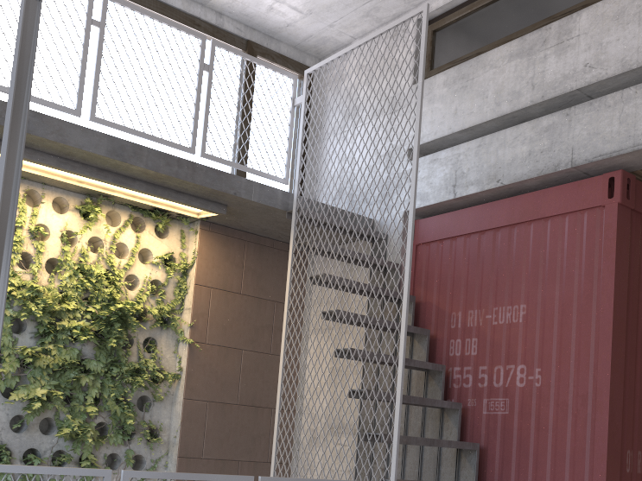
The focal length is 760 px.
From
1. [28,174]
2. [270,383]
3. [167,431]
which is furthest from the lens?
[270,383]

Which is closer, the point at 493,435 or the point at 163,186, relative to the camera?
the point at 493,435

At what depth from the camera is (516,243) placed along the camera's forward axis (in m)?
5.80

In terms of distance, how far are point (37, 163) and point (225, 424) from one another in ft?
8.89

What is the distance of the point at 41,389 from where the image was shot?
5641 mm

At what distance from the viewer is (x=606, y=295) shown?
5104 millimetres

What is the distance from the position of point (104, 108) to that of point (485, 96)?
3113mm

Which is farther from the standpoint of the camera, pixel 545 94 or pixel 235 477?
pixel 545 94

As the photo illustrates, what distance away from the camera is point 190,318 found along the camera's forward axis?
21.4 ft

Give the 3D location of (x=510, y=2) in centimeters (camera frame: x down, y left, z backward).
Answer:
(-184, -147, -643)

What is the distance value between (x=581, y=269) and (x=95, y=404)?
3910 millimetres

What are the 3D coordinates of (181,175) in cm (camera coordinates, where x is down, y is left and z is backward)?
(-48, 104, -574)

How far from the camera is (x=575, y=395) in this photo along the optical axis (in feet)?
16.7

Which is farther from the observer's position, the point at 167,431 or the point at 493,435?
the point at 167,431

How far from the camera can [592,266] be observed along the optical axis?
17.3 feet

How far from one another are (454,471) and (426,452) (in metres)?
0.31

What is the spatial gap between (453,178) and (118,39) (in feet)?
10.1

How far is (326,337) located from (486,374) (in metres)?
1.83

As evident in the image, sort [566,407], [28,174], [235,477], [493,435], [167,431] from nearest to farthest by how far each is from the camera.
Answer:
[235,477] → [566,407] → [493,435] → [28,174] → [167,431]

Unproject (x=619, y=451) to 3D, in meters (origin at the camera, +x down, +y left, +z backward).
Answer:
(1.36, -1.94, -4.89)

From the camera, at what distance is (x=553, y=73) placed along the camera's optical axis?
5.79 m

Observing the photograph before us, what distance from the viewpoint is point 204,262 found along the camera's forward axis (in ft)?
21.9

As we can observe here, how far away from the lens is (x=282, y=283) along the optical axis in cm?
719
